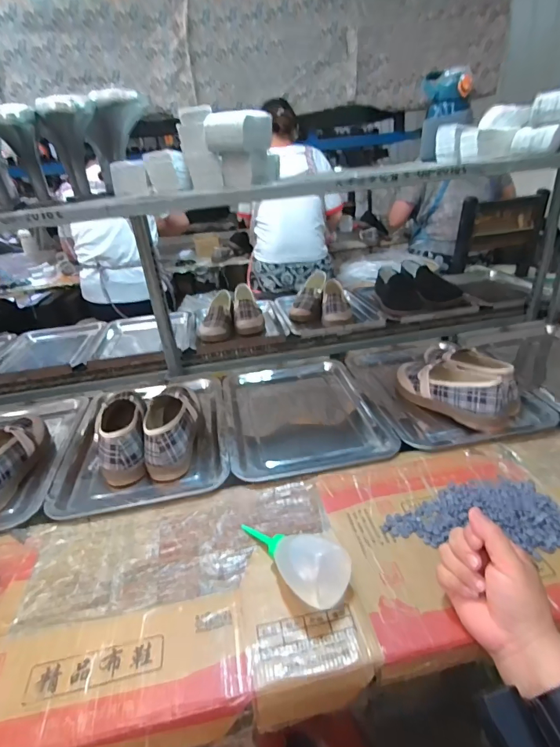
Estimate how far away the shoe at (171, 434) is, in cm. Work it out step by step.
Opposite edges: (179, 386), (158, 482)
Physical span parallel to the image plane ≈ 16.8 cm
Span in the image = √((179 − 158)² + (482 − 386)²) = 98 px
Focal length ≈ 400 px
Depth = focal length × physical span ÷ span in the image = 400 × 16.8 ÷ 98 = 68.6 cm
